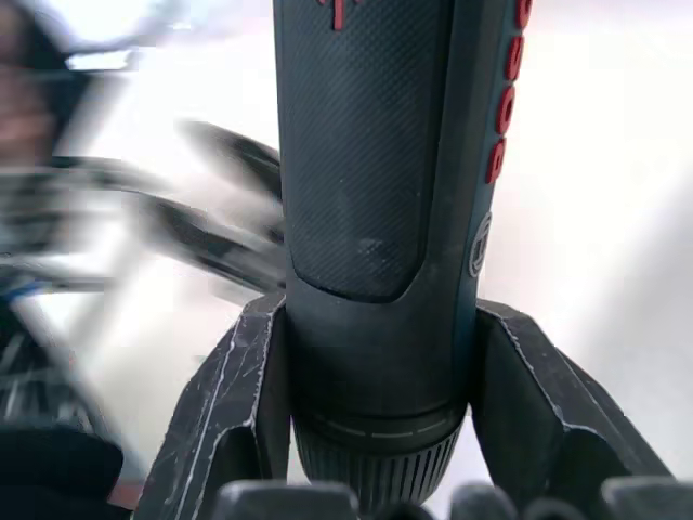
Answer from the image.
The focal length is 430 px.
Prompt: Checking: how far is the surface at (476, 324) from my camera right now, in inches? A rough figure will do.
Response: 3 in

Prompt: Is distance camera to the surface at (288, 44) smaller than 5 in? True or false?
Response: true

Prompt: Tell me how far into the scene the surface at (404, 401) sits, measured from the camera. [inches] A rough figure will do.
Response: 3 in

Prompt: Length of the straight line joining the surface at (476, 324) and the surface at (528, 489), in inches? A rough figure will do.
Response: 1 in

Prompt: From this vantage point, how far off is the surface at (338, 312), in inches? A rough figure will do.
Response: 3 in

